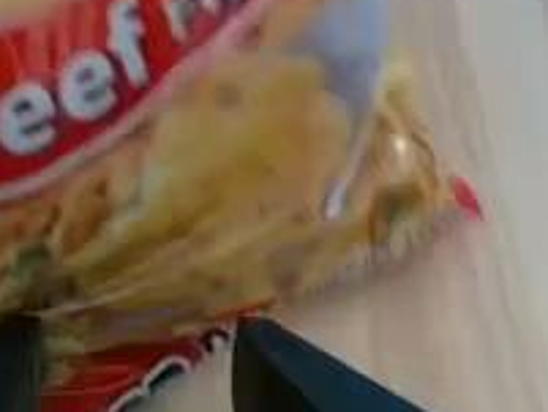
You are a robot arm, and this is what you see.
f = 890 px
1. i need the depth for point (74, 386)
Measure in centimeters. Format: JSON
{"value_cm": 10.3}
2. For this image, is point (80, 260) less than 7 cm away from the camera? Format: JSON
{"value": false}
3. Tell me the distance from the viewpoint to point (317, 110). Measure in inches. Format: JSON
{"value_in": 4.3}
